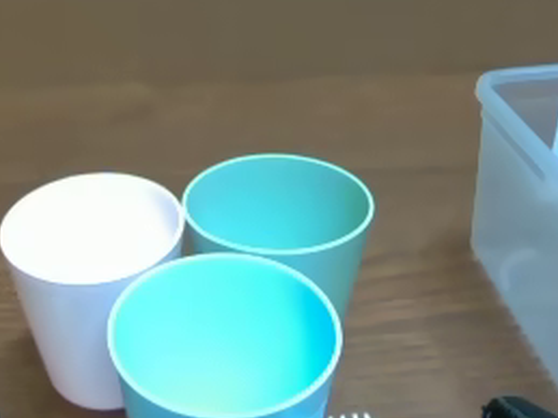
Input: Let me know the depth of the surface at (533,78).
Output: roughly 36.8 cm
Input: How far off is the surface at (378,263) from whoever took this picture?
Output: roughly 40.2 cm
Input: How far do you reckon the surface at (533,78) is from the surface at (360,175)?
Output: roughly 13.8 cm
Input: From where this photo was taken, how far away is the surface at (358,315)?
Output: roughly 36.6 cm
